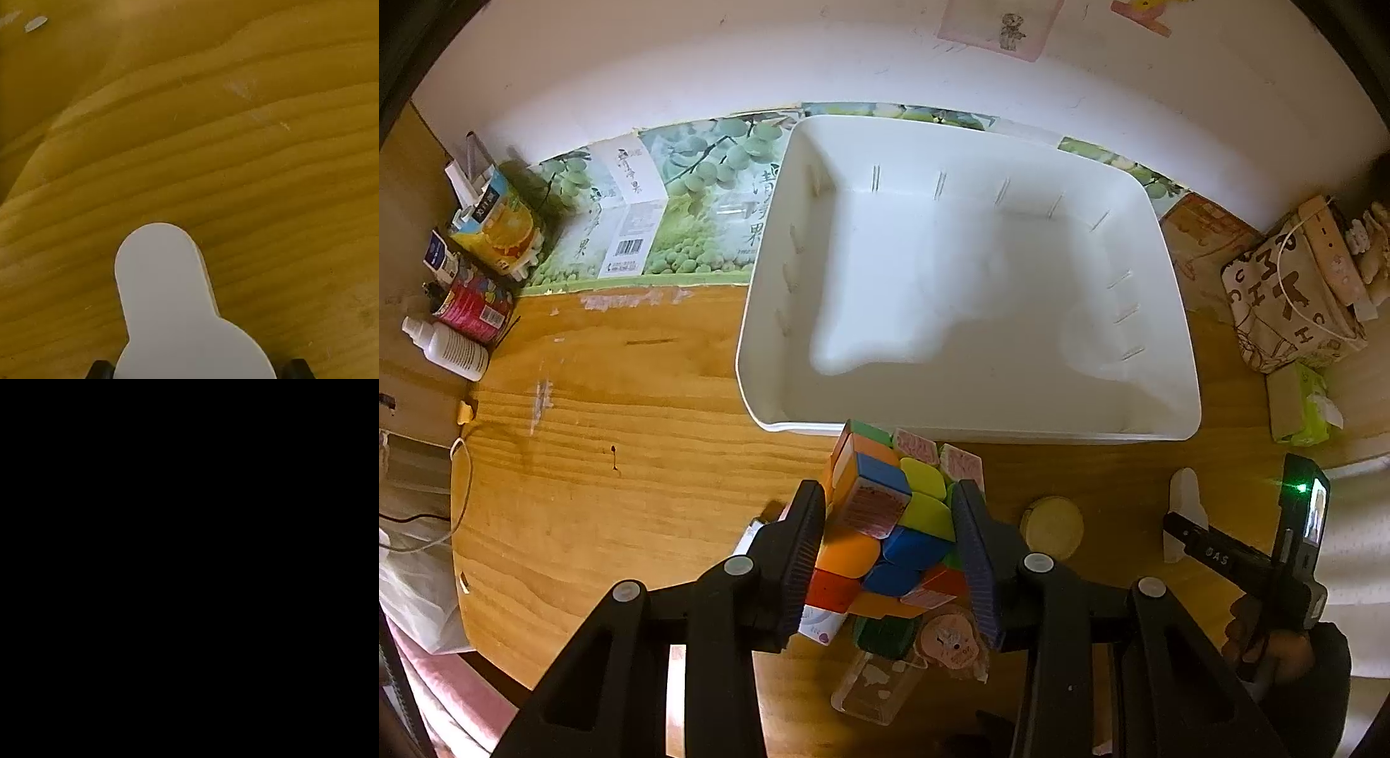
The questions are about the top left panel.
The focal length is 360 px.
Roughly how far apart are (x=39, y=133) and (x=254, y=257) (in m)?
0.110

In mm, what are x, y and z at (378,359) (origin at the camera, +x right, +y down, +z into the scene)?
(69, 58, 107)

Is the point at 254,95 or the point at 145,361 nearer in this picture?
the point at 145,361

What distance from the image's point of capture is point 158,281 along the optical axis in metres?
0.110

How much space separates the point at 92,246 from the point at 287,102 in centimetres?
9.7

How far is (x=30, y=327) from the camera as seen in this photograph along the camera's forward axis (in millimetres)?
130

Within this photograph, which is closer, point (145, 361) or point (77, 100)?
point (145, 361)

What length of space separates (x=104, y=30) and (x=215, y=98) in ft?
0.242

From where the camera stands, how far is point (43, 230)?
142 millimetres

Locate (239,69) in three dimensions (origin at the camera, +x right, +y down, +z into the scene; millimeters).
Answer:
(21, -53, 152)

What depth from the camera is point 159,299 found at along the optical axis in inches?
4.20

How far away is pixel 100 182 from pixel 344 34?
0.131 metres

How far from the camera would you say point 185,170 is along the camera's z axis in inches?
5.51

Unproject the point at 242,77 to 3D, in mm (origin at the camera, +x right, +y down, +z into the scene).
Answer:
(22, -49, 150)

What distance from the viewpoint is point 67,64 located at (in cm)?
16.8

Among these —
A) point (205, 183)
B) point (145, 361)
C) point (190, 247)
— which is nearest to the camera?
point (145, 361)

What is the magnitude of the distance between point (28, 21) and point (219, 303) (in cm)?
19.0

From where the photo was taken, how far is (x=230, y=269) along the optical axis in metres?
0.126

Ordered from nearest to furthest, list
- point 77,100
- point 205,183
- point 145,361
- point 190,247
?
point 145,361, point 190,247, point 205,183, point 77,100

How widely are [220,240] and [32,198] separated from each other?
0.082 meters

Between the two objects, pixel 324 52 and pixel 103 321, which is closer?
pixel 103 321

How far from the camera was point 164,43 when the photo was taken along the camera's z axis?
0.162 metres

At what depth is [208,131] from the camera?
144mm
